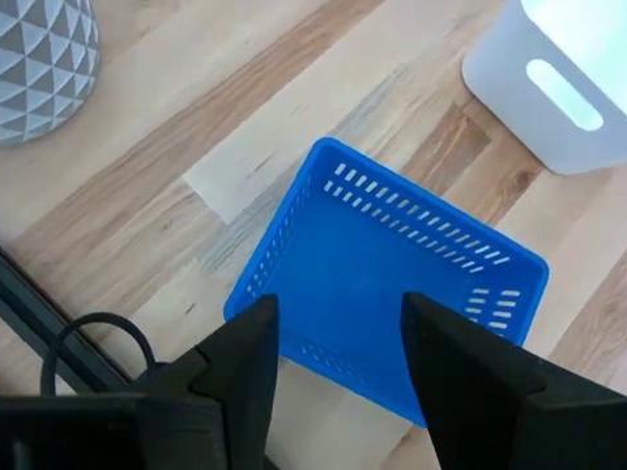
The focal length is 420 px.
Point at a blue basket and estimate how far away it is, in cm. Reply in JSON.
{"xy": [367, 240], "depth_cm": 28.3}
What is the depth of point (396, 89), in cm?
30.7
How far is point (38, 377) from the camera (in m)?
0.239
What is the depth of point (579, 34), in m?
0.338
